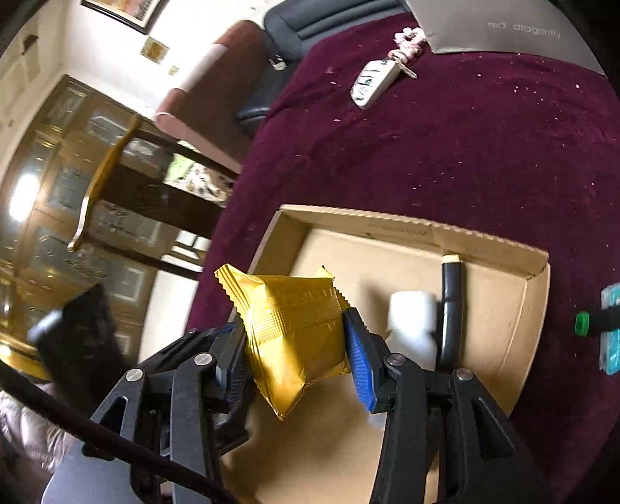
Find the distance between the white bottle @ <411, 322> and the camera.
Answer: about 11.3 cm
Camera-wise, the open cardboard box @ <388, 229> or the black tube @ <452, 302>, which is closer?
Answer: the black tube
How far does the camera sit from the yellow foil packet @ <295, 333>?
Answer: about 8.0 cm
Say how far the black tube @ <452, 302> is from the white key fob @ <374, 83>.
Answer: about 24.0 cm
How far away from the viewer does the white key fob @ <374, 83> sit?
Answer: about 20.9 cm
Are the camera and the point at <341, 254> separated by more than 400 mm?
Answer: nope
